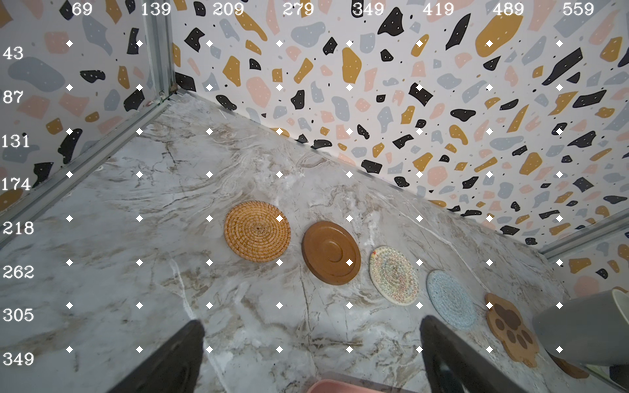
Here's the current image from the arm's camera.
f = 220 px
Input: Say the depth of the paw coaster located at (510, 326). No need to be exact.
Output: 45 cm from the camera.
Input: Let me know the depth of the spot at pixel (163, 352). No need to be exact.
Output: It's about 7 cm away.
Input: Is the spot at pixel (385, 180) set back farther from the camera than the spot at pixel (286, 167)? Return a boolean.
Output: True
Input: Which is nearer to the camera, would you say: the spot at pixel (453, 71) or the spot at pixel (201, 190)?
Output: Closer: the spot at pixel (201, 190)
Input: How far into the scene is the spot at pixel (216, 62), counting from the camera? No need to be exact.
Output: The camera is 47 cm from the spot at pixel (216, 62).
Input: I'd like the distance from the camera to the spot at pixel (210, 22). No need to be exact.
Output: Somewhere near 42 cm.
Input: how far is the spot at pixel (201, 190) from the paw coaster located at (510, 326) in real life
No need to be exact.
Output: 65 cm
